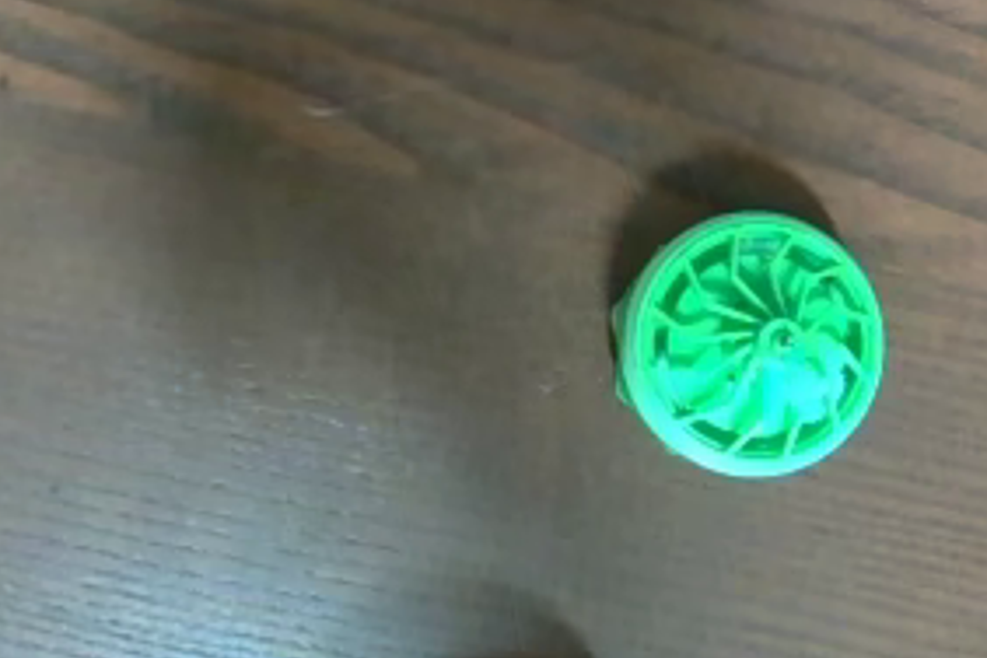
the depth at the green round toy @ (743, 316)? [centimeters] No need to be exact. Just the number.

22

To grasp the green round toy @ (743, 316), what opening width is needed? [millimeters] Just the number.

51

